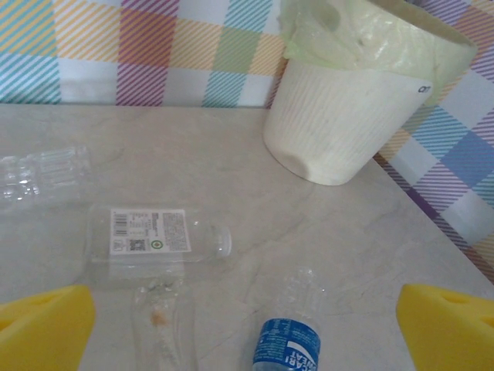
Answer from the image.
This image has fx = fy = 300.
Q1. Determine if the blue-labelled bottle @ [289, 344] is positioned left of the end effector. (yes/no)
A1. No

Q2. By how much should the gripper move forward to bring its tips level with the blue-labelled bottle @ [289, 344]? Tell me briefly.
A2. That'd be 4.9 inches.

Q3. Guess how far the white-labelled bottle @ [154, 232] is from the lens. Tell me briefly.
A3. It's 13.3 inches away.

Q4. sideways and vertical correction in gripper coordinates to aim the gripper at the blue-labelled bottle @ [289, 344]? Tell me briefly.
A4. It's 1.7 inches to the right and 7.5 inches down.

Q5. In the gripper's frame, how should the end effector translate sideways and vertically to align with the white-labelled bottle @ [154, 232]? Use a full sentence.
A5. It's 3.9 inches to the left and 4.8 inches down in the gripper's frame.

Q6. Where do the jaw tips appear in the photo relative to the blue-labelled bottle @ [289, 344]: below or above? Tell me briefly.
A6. In the photo, the jaw tips are above the blue-labelled bottle @ [289, 344].

